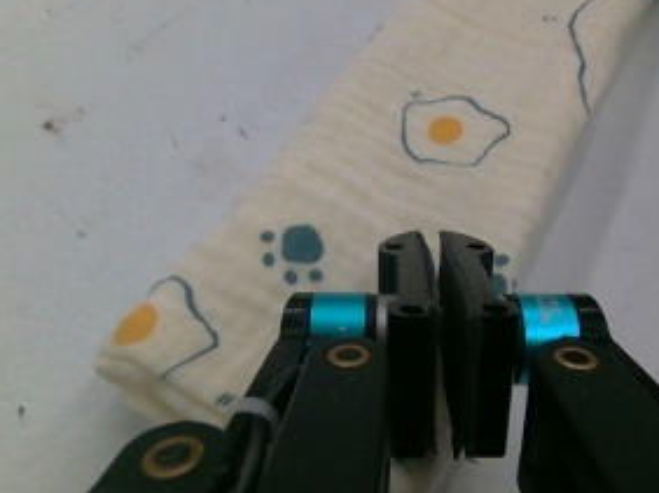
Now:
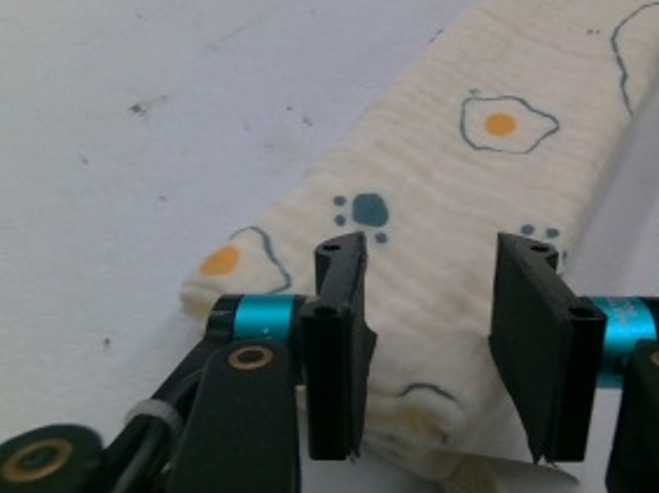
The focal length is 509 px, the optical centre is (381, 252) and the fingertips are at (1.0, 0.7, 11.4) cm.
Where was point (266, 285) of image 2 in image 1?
[190, 348]
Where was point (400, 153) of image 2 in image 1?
[335, 174]
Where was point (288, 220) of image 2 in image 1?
[212, 265]
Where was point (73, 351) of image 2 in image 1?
out of view
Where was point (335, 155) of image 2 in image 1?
[262, 182]
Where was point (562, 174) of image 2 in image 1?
[512, 187]
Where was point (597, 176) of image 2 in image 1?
[550, 188]
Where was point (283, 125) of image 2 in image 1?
[217, 139]
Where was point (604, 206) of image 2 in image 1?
[556, 224]
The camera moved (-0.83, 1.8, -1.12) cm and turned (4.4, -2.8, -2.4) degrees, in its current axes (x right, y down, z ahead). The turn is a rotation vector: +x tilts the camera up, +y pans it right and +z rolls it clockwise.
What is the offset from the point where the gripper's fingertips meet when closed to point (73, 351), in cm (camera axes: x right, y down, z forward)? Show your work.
Same point in image 1: out of view, so can't triangulate
Depth: about 12.6 cm
Right of the camera = (x - centre x) * depth / focal length = (73 - 381) * 12.6 / 509 = -7.6 cm
Down from the camera = (y - centre y) * depth / focal length = (351 - 252) * 12.6 / 509 = 2.5 cm
Offset = (right, down, depth) - fingertips = (-7.6, 2.5, 12.6) - (1.0, 0.7, 11.4) = (-8.6, 1.8, 1.2) cm
Between the fingers? no
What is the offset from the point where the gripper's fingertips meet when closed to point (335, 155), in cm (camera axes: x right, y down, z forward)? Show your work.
Same point in image 1: (262, 182)
Lens distortion: small
Corrected for the turn = (262, 182) rotated by (-4.4, 2.8, 2.4) degrees = (291, 218)
Shift in y = 218 - 155 = 63 px
Pixels from centre = 218 - 252 = -34 px
Depth = (focal length * move down - pixels from centre * move ahead) / shift = (509 * 1.8 - (-34) * (-1.12)) / 63 = (916.2 - 38.08) / 63 = 878.12 / 63 = 13.9 cm
Right of the camera = (x - centre x) * depth / focal length = (335 - 381) * 13.9 / 509 = -1.3 cm
Down from the camera = (y - centre y) * depth / focal length = (155 - 252) * 13.9 / 509 = -2.6 cm
Offset = (right, down, depth) - fingertips = (-1.3, -2.6, 13.9) - (1.0, 0.7, 11.4) = (-2.3, -3.3, 2.5) cm
Between the fingers? no
